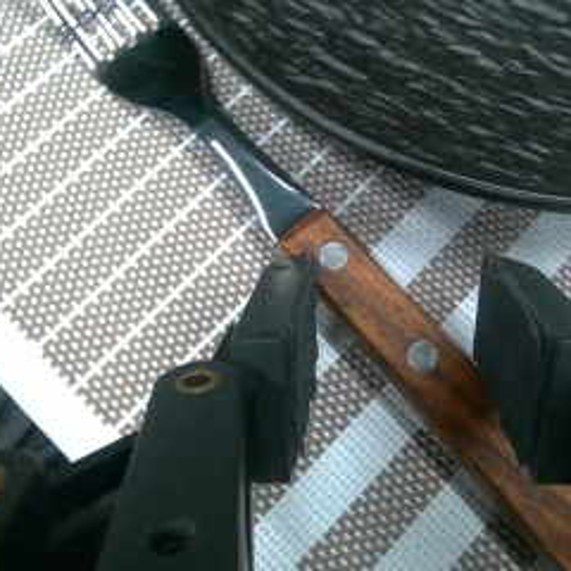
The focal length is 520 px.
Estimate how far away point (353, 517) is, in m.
0.107
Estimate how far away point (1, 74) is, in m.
0.126
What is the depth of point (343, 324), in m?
0.101
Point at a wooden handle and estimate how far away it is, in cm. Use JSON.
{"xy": [393, 324], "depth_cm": 9.5}
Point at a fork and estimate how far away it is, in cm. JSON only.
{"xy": [141, 53], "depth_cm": 12.8}
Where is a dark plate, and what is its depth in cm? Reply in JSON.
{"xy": [557, 103], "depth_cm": 11.1}
